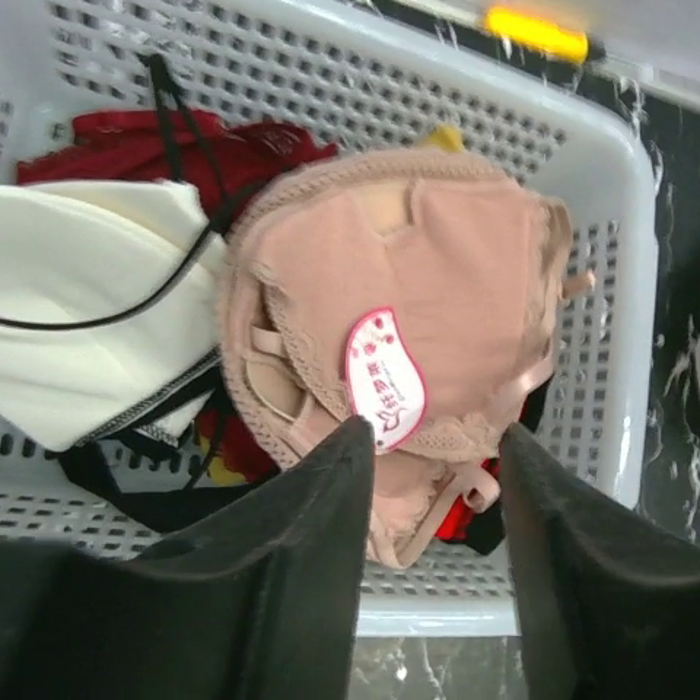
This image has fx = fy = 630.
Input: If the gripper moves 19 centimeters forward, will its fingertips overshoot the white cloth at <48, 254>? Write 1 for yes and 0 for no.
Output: 1
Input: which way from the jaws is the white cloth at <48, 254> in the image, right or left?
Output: left
